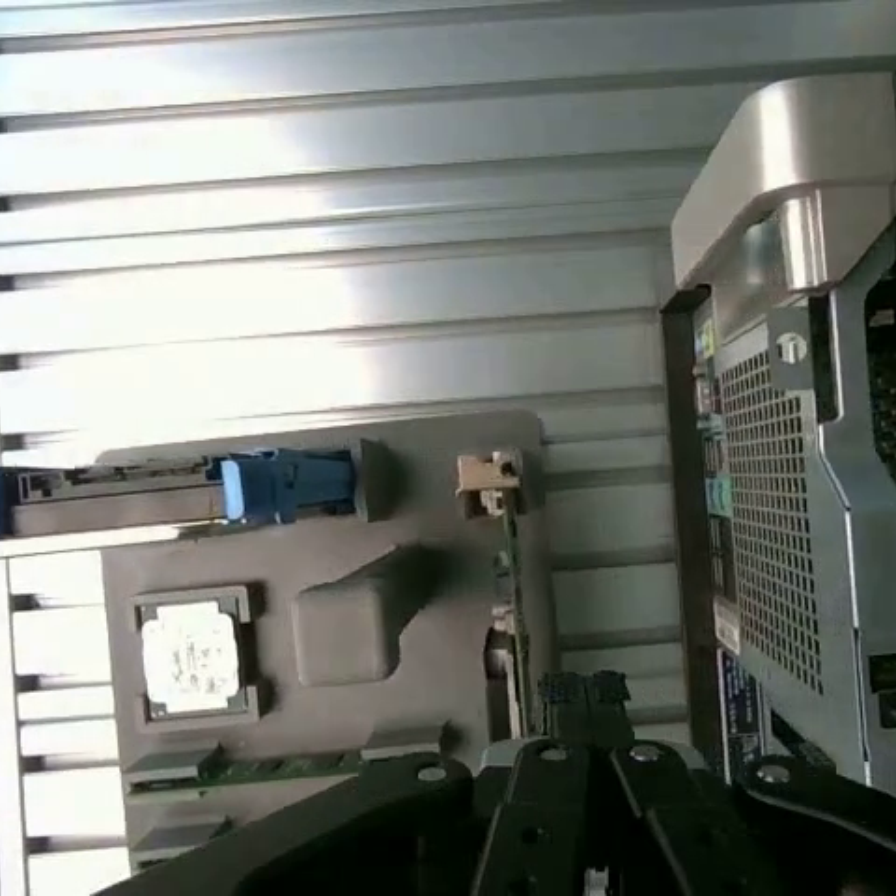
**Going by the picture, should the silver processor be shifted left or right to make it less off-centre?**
Right

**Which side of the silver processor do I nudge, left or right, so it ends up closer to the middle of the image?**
Left

